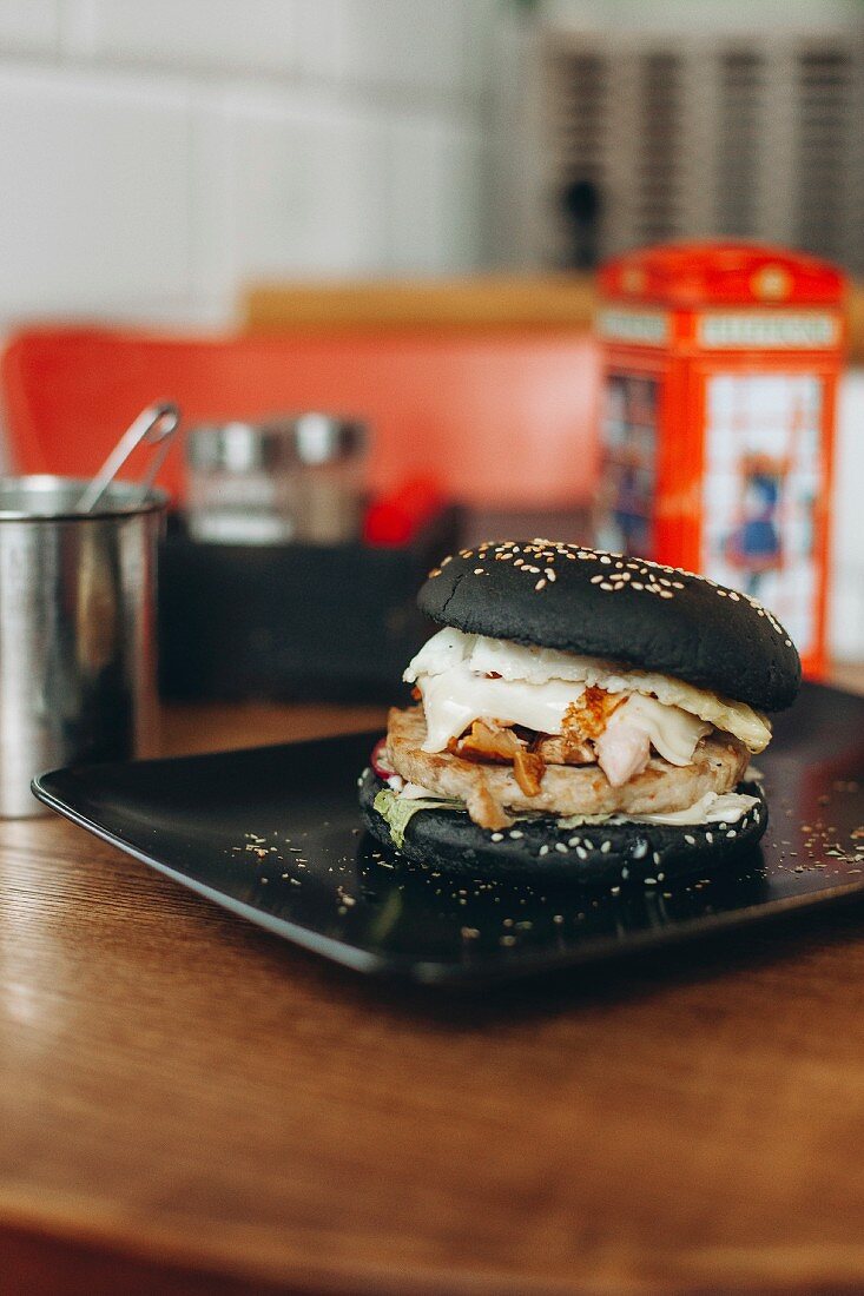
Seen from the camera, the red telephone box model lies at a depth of 81.3 centimetres.
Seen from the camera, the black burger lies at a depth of 63.1 centimetres.
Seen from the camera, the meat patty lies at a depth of 61.1 centimetres.
